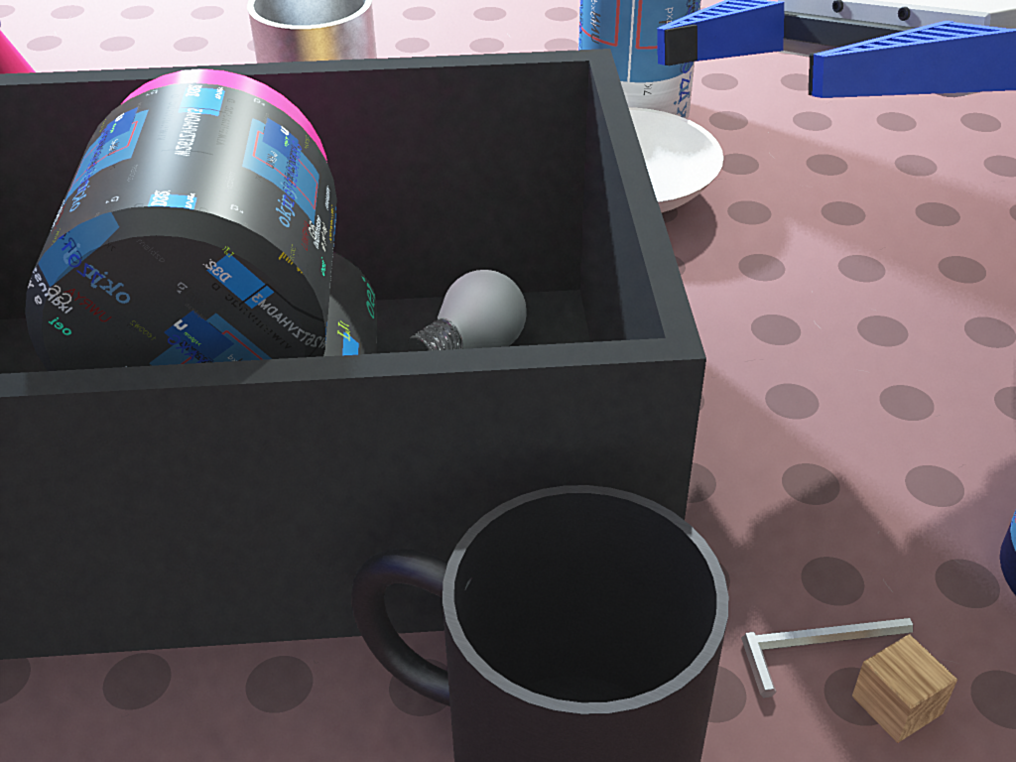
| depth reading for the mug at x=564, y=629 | 37.2 centimeters |
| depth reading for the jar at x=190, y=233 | 32.7 centimeters |
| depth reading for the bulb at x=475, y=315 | 49.1 centimeters |
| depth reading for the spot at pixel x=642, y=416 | 34.6 centimeters |
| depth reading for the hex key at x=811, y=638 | 40.0 centimeters |
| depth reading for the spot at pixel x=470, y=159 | 50.1 centimeters |
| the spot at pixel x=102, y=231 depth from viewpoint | 32.7 centimeters |
